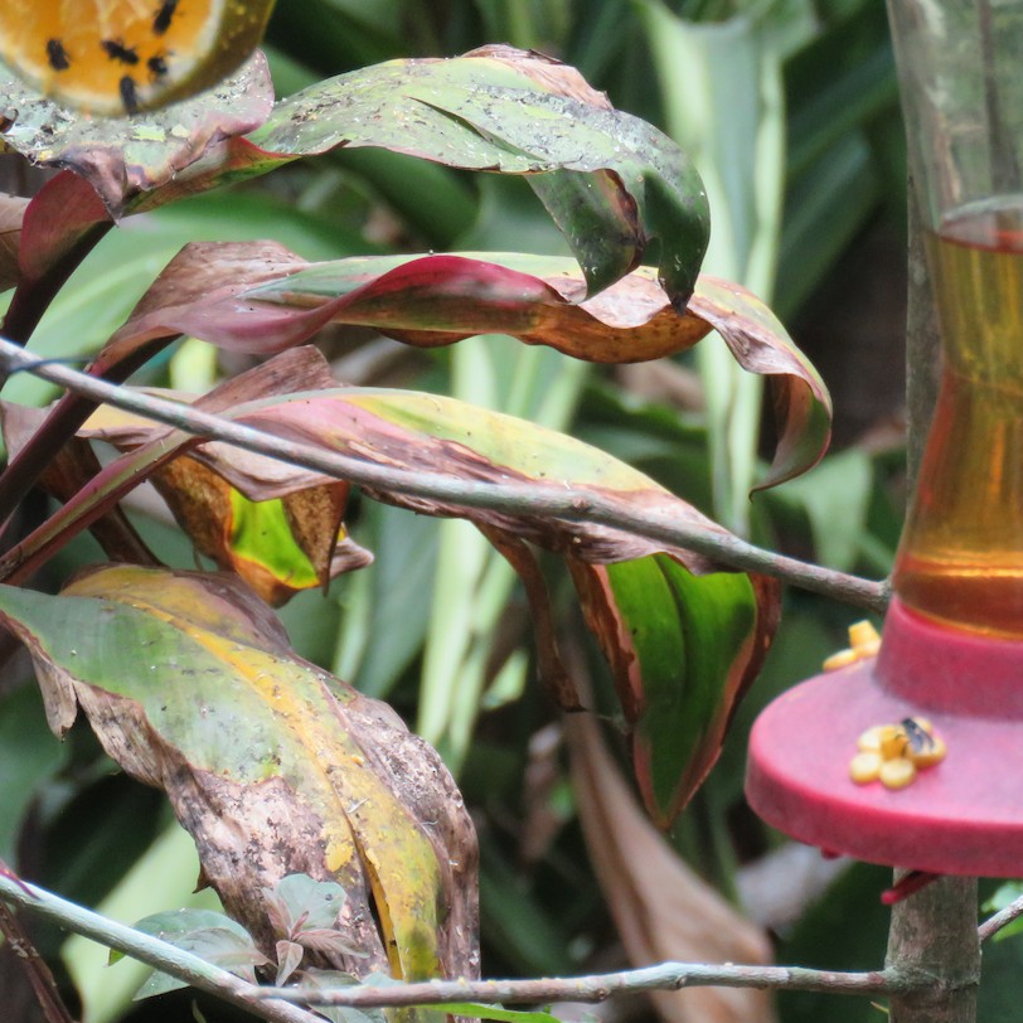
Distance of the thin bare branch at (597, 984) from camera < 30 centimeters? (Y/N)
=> N
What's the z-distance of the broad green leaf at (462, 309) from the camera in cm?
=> 60.7
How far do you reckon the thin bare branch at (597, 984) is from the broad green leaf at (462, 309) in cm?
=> 19.8
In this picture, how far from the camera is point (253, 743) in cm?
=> 56.3
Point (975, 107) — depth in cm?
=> 52.9
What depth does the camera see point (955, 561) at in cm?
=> 50.9
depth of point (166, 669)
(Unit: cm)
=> 58.0
